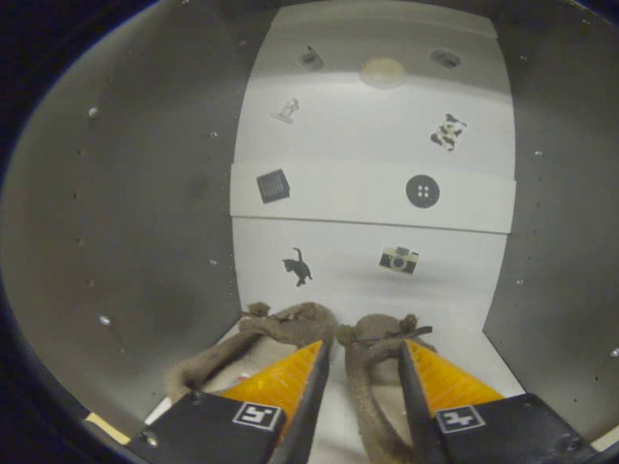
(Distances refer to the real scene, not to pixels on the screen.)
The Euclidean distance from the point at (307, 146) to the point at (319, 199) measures 0.071 m.
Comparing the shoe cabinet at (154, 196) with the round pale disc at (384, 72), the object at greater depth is the round pale disc.
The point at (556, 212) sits 0.142 m from the camera.
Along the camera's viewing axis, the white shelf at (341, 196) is 0.274 m out.
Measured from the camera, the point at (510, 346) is 0.183 m away.
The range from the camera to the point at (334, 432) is 0.145 m.
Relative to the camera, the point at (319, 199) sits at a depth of 0.281 m.
